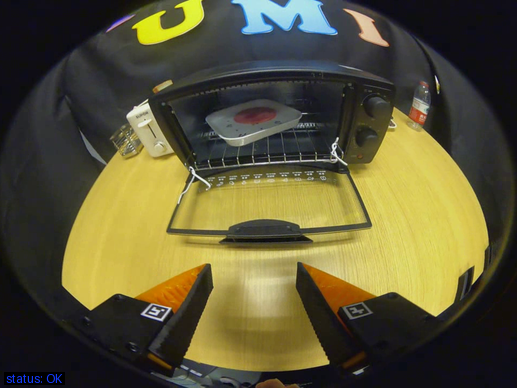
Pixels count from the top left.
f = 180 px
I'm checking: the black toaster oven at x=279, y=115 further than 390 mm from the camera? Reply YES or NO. NO
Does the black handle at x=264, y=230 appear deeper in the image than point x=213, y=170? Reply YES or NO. NO
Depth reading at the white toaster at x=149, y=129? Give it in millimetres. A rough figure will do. 295 mm
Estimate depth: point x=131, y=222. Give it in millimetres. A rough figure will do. 281 mm
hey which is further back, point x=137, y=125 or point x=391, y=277 Point x=137, y=125
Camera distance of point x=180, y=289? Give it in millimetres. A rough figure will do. 95 mm
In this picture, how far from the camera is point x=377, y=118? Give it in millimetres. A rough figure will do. 179 mm
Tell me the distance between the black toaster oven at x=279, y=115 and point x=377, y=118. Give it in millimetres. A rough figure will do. 157 mm
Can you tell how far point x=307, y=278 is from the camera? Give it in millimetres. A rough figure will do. 116 mm
